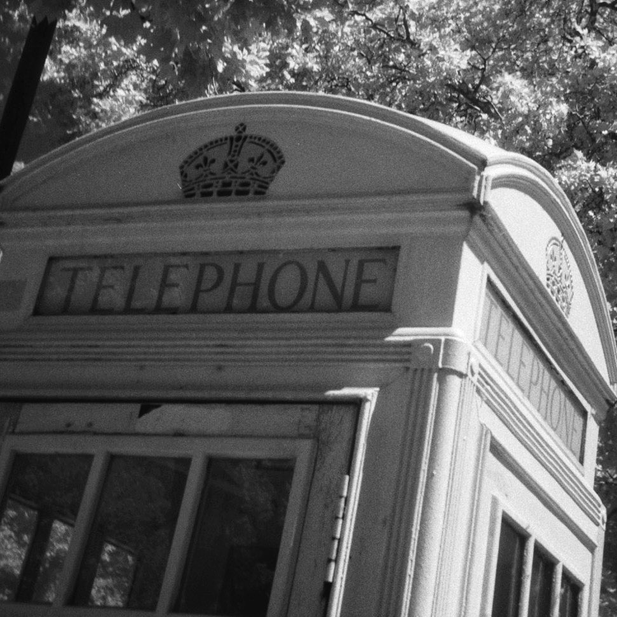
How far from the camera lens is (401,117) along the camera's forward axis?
12.5ft

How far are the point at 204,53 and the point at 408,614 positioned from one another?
417 cm

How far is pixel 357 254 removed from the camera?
367 centimetres

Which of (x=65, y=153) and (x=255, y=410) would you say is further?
(x=65, y=153)

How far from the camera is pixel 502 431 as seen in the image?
3618 millimetres

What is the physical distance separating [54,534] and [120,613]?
0.42 m

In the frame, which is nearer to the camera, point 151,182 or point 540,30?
point 151,182

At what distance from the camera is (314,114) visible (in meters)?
3.96

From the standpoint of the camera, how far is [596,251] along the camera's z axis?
34.6 feet

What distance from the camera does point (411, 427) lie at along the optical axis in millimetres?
3255

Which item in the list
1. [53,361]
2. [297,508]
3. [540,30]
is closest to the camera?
[297,508]

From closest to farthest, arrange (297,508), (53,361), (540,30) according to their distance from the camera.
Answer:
(297,508) < (53,361) < (540,30)

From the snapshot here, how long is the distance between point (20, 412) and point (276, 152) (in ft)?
4.14

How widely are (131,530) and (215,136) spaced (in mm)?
1473

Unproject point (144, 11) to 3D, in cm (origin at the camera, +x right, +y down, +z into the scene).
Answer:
(-90, -163, 596)

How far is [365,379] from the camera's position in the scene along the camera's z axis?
339cm

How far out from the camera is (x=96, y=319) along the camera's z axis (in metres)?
3.92

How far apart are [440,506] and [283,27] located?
3.91 m

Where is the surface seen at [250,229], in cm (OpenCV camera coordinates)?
(-20, -28, 383)

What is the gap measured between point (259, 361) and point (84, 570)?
0.83 m

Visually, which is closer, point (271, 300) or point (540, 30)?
point (271, 300)

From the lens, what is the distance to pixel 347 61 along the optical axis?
12809 millimetres

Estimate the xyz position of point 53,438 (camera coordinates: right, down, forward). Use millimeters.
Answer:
(-837, 426, 3736)
